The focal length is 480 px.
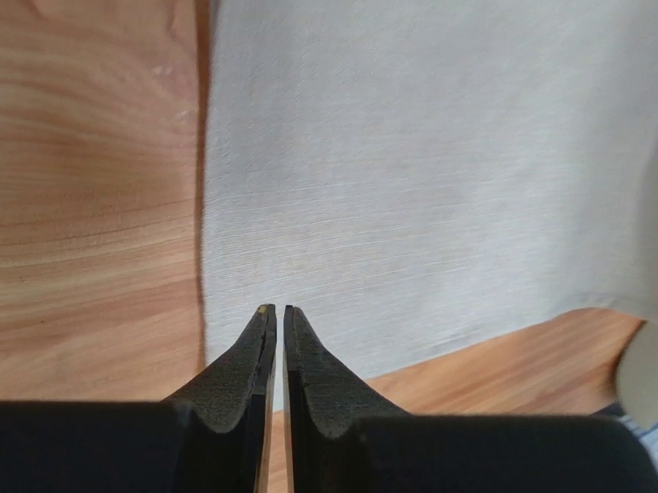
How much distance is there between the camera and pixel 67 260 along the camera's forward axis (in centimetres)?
16.4

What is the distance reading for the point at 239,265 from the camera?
0.20m

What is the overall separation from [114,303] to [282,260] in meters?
0.07

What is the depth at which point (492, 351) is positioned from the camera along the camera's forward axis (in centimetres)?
35.1

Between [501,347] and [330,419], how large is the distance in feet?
1.04

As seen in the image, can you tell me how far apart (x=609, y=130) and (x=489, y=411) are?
0.23 m

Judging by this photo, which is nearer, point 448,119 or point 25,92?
point 25,92

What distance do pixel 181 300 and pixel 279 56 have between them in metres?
0.10

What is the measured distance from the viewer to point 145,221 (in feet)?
0.57

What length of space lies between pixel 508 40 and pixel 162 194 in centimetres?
17.4

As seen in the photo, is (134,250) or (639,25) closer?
(134,250)

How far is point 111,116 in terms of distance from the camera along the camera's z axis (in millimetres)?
153

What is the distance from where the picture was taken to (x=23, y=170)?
0.14m

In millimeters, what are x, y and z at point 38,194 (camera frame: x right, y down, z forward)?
(-97, -17, 150)

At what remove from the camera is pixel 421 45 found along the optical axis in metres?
0.21

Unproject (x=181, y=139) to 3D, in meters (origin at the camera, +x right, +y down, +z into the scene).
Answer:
(-0.054, -0.039, 0.169)

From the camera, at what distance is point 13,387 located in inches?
6.81

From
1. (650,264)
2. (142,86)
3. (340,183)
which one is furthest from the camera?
(650,264)

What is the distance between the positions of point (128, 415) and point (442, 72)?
0.22m

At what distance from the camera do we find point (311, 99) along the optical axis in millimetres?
190

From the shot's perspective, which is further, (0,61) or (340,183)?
(340,183)

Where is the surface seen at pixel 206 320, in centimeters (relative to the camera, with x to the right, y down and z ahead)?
(-5.5, 3.3, 20.9)

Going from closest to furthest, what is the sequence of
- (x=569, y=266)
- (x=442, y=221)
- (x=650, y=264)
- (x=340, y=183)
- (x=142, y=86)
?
(x=142, y=86) → (x=340, y=183) → (x=442, y=221) → (x=569, y=266) → (x=650, y=264)
